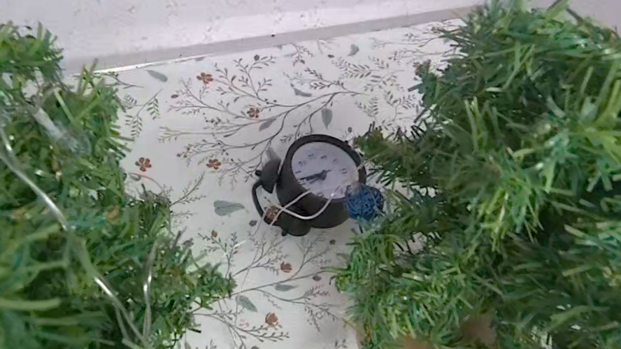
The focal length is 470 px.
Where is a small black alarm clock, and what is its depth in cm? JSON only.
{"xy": [317, 177], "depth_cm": 47.1}
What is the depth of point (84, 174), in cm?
19.2
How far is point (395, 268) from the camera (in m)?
0.291
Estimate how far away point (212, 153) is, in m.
0.506
